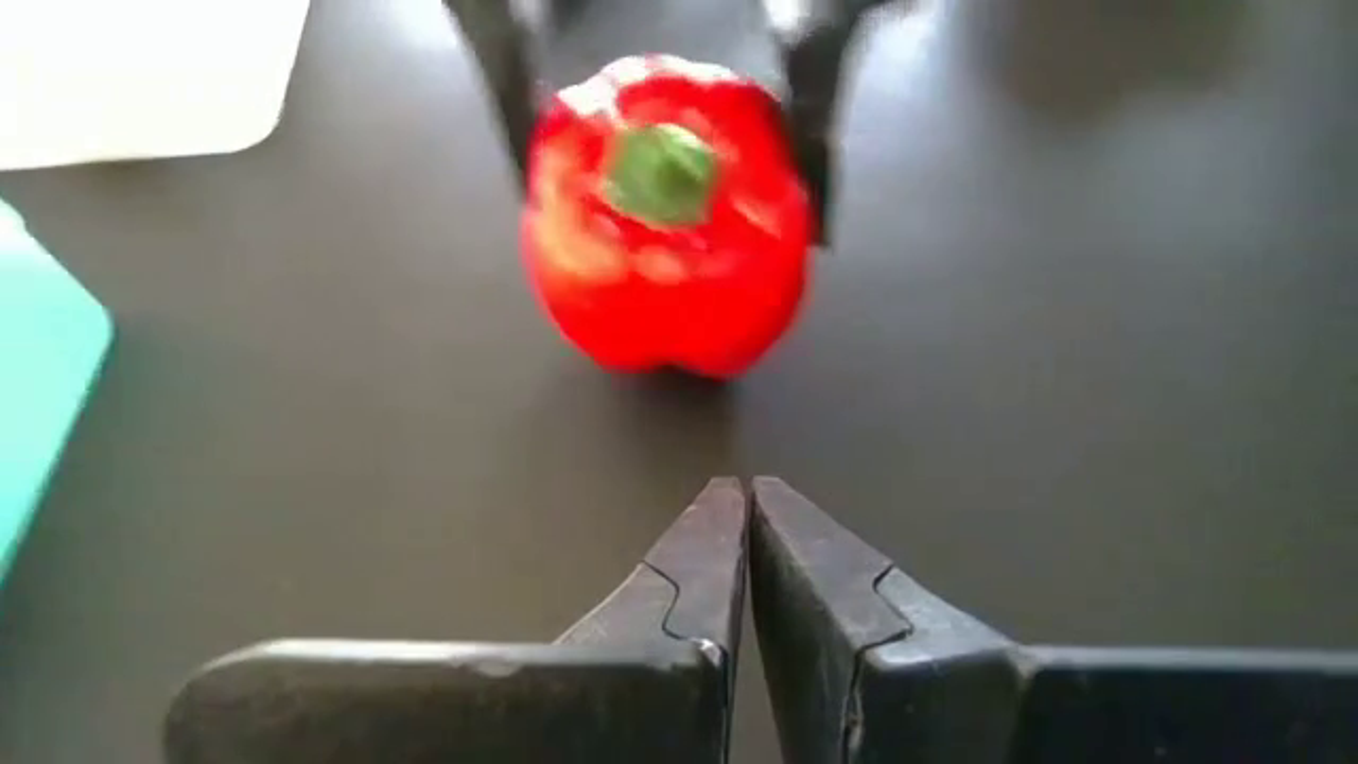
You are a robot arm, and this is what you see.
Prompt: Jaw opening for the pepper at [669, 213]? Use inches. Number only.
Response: 3

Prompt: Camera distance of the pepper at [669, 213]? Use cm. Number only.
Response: 17

